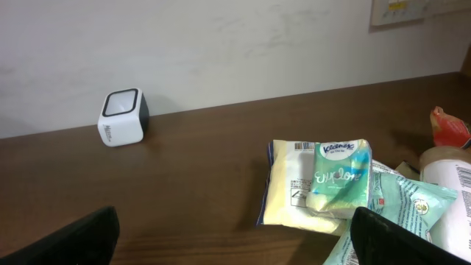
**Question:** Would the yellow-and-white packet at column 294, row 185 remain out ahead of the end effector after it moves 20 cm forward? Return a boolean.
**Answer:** False

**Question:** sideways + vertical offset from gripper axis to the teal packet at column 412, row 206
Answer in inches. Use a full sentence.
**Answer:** The alignment correction needed for the teal packet at column 412, row 206 in the gripper's own frame is 5.7 in right and 2.5 in down.

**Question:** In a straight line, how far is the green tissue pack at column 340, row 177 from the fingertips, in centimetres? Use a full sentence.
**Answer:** The Euclidean distance from the gripper fingertips to the green tissue pack at column 340, row 177 is 16.3 cm.

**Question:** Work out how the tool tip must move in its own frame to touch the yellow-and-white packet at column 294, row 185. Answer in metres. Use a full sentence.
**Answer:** The TCP reaches the yellow-and-white packet at column 294, row 185 after a tool-frame translation of 0.064 m right, 0.084 m down and 0.134 m forward.

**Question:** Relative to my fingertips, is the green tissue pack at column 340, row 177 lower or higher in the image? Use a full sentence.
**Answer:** The green tissue pack at column 340, row 177 is higher in the image.

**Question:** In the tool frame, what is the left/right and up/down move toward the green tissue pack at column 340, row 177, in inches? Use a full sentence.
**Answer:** The sideways and vertical offset from the gripper's axis to the green tissue pack at column 340, row 177 is 3.9 in right and 2.4 in down.

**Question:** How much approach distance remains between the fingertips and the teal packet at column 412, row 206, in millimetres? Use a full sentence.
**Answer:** Along the tool axis, the teal packet at column 412, row 206 sits beyond the tool tip by 79 mm.

